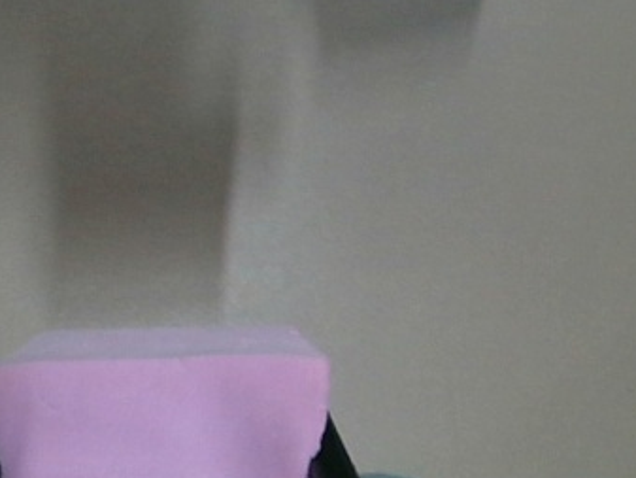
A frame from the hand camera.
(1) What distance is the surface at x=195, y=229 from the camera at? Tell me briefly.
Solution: Maybe 0.274 m.
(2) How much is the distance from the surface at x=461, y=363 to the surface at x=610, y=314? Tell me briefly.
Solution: approx 0.065 m
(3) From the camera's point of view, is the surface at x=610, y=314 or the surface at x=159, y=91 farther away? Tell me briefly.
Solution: The surface at x=610, y=314, I'd say.
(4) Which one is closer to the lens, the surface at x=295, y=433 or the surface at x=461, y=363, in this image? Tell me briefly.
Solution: Looks like the surface at x=295, y=433.
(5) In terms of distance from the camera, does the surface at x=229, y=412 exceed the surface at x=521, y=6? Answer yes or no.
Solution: no
